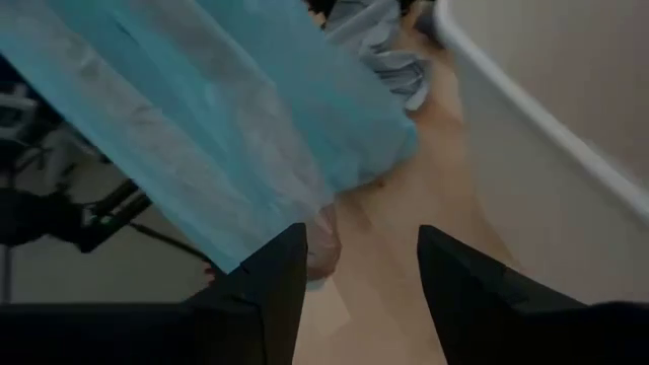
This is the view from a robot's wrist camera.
### How far does the camera sit from the spot at (365,322)? A rough figure will do.
around 15 in

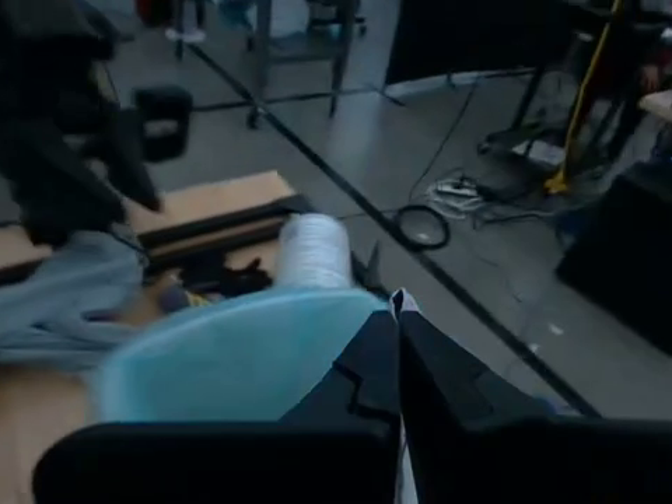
### How far does the camera sit from the spot at (186,305)? A rough figure will do.
around 23 in

